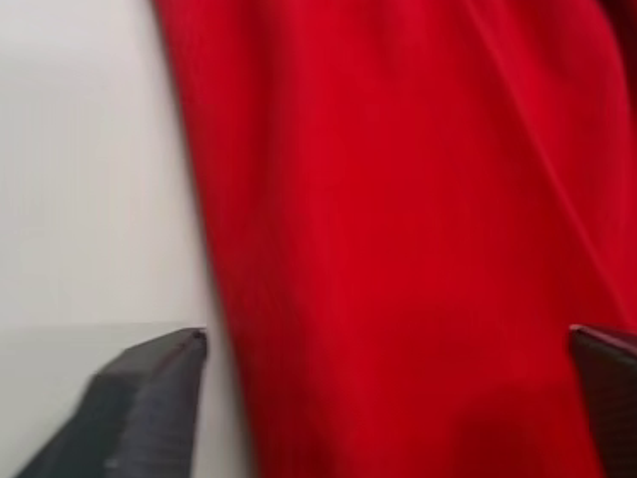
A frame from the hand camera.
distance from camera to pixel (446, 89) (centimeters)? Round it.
about 15 centimeters
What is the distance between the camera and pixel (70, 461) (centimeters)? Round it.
about 6 centimeters
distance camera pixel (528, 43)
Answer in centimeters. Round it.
about 18 centimeters
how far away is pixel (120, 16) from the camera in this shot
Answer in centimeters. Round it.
about 14 centimeters
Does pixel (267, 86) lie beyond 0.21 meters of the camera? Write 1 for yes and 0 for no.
0
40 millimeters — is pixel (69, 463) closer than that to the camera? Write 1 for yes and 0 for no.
0
